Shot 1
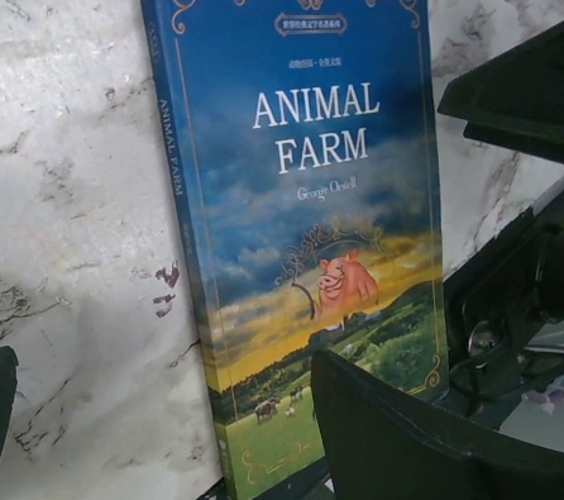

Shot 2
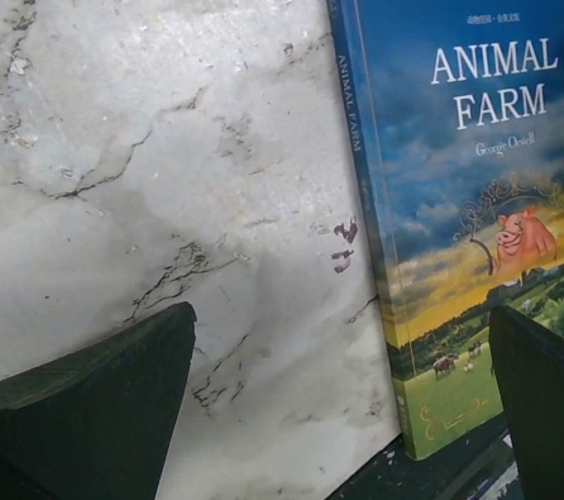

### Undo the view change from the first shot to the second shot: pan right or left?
right

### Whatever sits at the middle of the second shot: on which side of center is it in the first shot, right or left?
left

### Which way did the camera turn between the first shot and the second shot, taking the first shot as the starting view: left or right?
left

